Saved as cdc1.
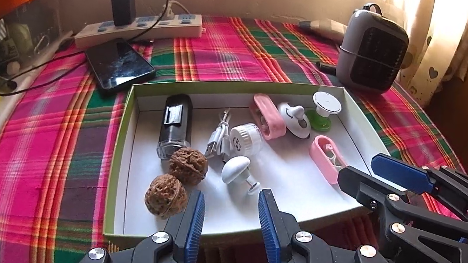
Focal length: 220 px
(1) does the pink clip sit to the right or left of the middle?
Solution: right
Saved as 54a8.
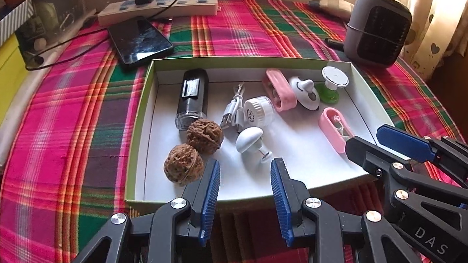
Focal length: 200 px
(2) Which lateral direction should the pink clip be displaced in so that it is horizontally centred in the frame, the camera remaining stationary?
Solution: left
